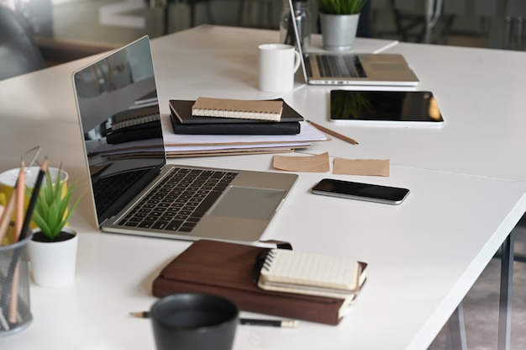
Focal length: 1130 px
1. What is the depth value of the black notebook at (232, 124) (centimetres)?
172.6 centimetres
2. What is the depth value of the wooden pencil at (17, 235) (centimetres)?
115.5 centimetres
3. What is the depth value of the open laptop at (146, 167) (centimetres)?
153.1 centimetres
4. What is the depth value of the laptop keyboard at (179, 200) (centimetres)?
147.3 centimetres
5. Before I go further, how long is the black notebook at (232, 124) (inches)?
7.7 inches
